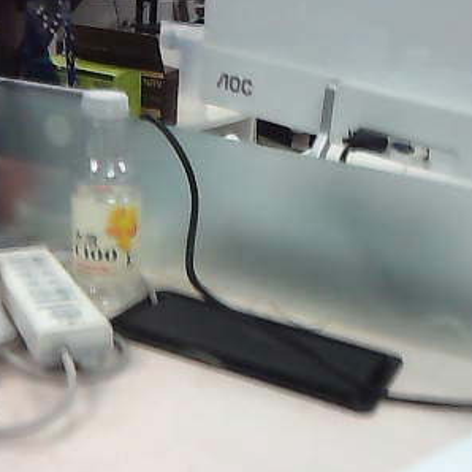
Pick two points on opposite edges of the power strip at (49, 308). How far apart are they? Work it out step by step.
Real span ~ 6.0 cm
Endpoints: (16, 326), (81, 291)
Span in the image = sqrt((81 - 16)**2 + (326 - 291)**2) = 74 px
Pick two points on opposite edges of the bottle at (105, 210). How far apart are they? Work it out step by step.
Real span ~ 20.5 cm
Endpoints: (101, 90), (109, 313)
Span in the image = sqrt((109 - 101)**2 + (313 - 90)**2) = 223 px
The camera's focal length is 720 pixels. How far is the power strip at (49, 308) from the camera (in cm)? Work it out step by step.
Depth = focal length * real span / span in the image = 720 * 6.0 / 74 = 58.4 cm
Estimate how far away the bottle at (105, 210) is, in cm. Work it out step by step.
Depth = focal length * real span / span in the image = 720 * 20.5 / 223 = 66.2 cm
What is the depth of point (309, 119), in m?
0.863
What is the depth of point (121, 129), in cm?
65.0
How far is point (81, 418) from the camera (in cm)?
52.4
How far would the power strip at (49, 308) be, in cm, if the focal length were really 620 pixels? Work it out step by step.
Depth = focal length * real span / span in the image = 620 * 6.0 / 74 = 50.3 cm
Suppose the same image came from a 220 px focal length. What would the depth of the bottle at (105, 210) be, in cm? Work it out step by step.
Depth = focal length * real span / span in the image = 220 * 20.5 / 223 = 20.2 cm
